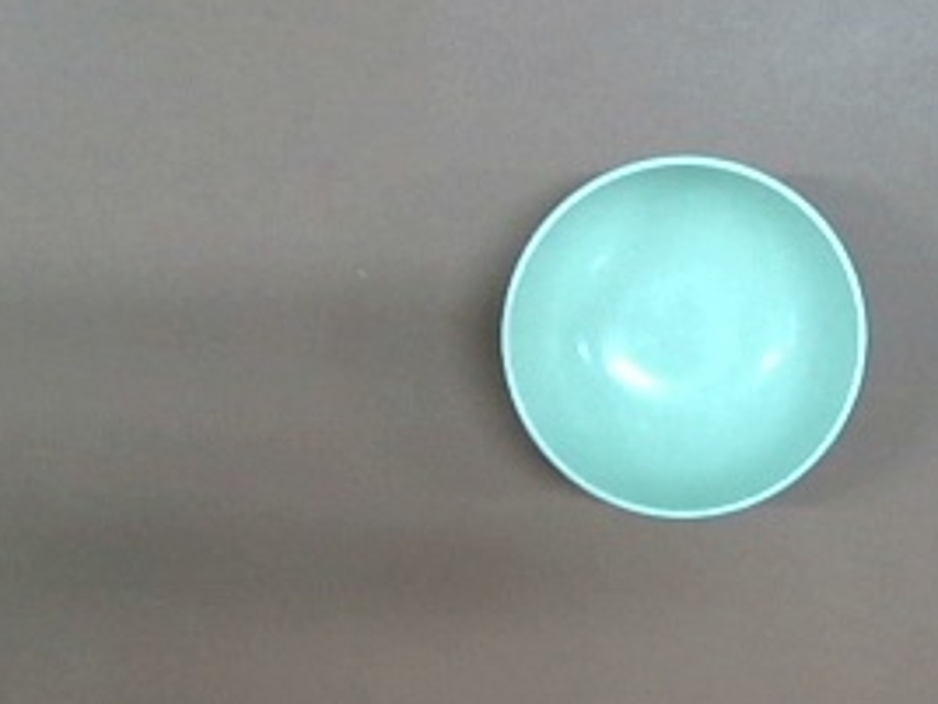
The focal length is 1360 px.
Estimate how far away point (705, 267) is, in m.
0.538
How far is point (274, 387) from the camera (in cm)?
56.6
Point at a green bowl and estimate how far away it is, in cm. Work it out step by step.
Pixel: (687, 320)
Endpoints: (502, 337), (866, 337)
Size in the image = 866 - 502 = 364 px
Actual size ~ 13.9 cm
Distance from the camera = focal length * actual size / size in the image = 1360 * 13.9 / 364 = 51.9 cm
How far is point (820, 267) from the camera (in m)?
0.516
